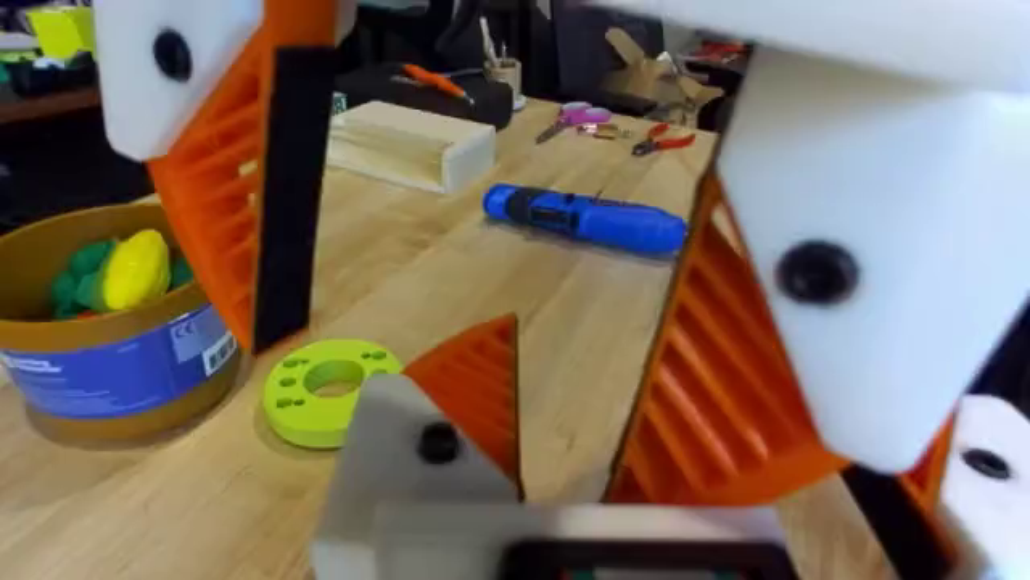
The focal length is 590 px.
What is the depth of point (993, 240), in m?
0.083
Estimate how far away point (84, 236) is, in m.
0.386
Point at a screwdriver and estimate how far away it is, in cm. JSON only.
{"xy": [588, 218], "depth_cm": 57.1}
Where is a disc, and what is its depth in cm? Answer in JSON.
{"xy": [330, 387], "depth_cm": 39.6}
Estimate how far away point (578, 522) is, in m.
0.085
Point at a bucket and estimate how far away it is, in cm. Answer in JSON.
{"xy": [97, 345], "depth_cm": 30.1}
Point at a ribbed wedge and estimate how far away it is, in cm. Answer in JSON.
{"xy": [470, 395], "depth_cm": 14.0}
